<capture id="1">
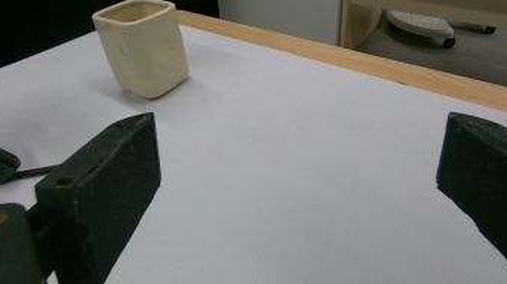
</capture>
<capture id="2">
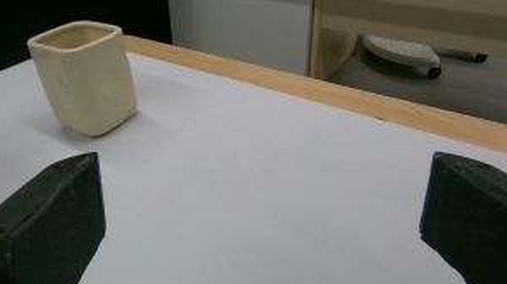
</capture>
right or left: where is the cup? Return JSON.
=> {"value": "left"}
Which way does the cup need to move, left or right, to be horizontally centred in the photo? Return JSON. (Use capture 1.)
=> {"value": "right"}
